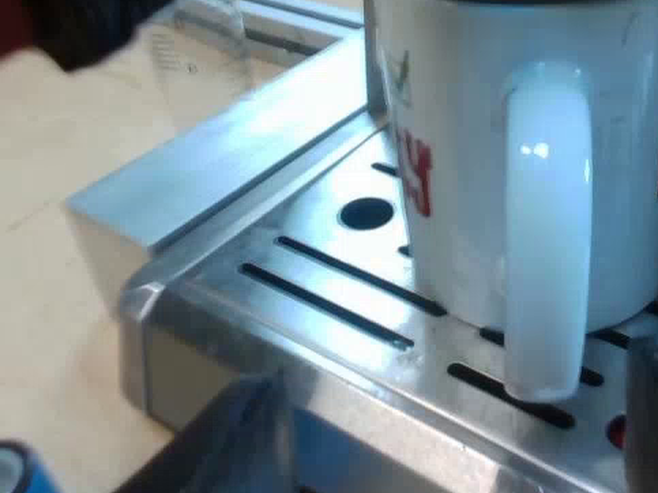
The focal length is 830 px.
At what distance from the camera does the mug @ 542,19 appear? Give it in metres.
0.164 m.
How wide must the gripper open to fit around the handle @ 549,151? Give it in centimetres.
1.5 cm.
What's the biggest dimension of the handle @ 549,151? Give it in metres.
0.068 m.
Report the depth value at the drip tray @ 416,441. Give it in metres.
0.199 m.
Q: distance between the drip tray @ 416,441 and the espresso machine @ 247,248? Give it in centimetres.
9.2 cm.
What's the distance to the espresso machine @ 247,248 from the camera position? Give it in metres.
0.258 m.
